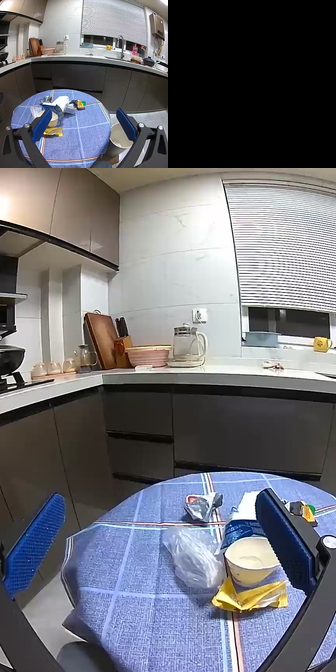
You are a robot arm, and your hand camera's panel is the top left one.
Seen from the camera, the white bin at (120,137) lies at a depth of 459 millimetres.
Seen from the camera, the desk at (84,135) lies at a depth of 276 millimetres.
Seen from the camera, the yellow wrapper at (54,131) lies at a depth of 259 millimetres.
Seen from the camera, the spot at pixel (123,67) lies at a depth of 837 millimetres.
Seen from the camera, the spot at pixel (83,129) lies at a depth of 307 millimetres.
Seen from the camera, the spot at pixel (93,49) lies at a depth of 1342 millimetres.
